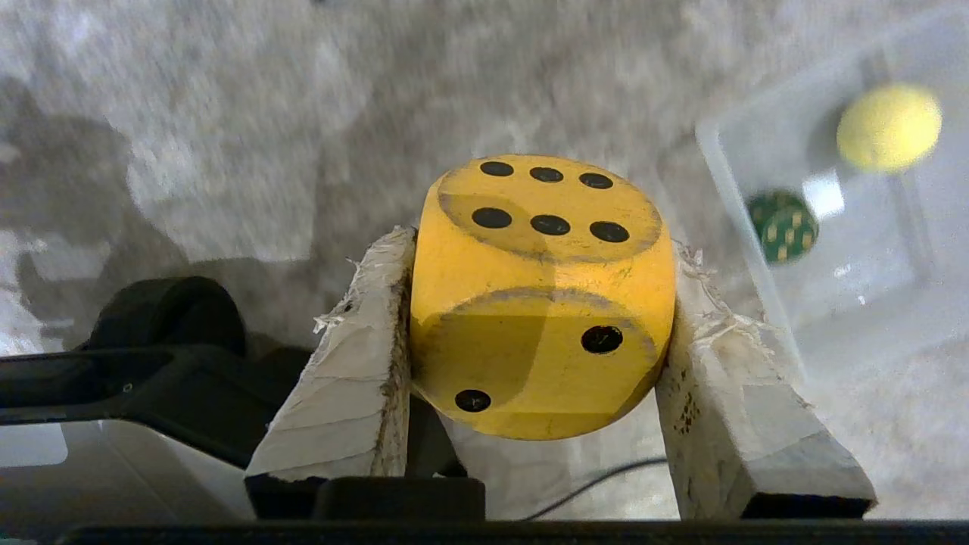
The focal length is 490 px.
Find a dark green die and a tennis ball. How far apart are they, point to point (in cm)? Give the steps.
Dark green die: at (781, 225), depth ≈ 40.8 cm
Tennis ball: at (888, 126), depth ≈ 37.2 cm
Gap across the image ≈ 9.4 cm
Depth gap = 40.8 - 37.2 = 3.6 cm
Distance = sqrt(gap across the image^2 + depth gap^2) = sqrt(9.4^2 + 3.6^2) = 10.1 cm
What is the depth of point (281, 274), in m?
0.50
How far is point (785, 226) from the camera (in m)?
0.41
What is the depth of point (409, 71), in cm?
42.1
